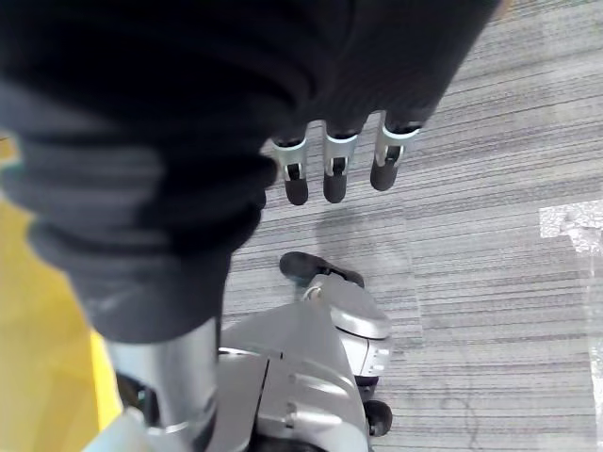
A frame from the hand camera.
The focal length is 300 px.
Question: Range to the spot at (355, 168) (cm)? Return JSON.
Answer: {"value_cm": 63.6}

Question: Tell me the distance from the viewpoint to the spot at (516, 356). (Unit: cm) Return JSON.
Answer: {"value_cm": 55.2}

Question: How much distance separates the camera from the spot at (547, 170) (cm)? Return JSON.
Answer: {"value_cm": 54.5}

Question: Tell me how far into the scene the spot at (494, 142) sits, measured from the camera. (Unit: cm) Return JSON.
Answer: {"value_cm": 57.1}

